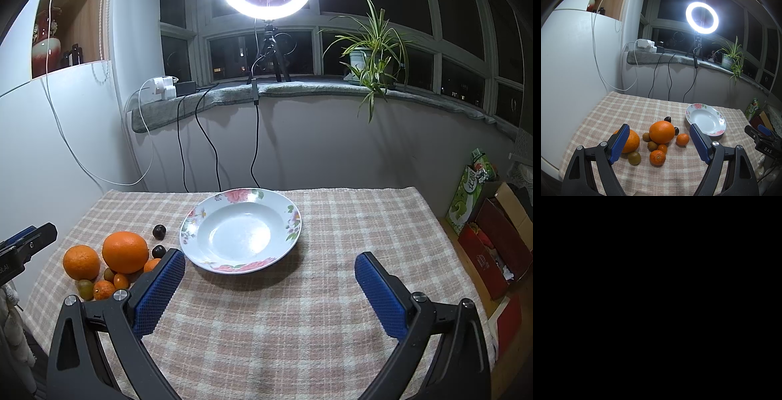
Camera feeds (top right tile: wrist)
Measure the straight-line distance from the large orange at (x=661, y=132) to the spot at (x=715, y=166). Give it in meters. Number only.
0.180

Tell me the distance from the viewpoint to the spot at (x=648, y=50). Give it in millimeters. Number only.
498

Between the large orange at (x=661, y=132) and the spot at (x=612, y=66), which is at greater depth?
spot at (x=612, y=66)

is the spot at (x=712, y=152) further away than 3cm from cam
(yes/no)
Yes

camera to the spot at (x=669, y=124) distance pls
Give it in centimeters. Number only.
23.9

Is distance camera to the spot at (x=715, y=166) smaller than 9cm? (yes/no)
Yes

